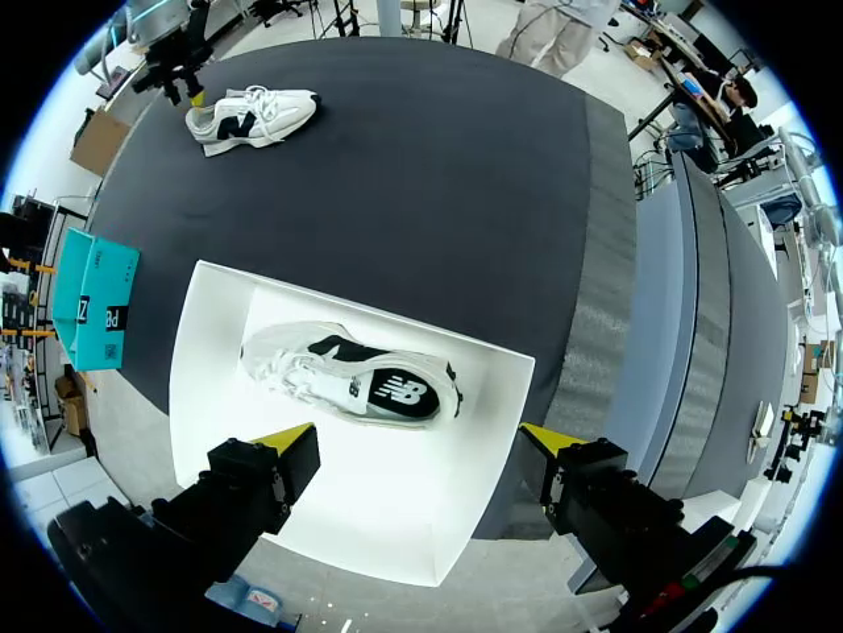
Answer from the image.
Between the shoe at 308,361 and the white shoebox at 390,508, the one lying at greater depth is the white shoebox.
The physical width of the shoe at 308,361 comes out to 83 millimeters.
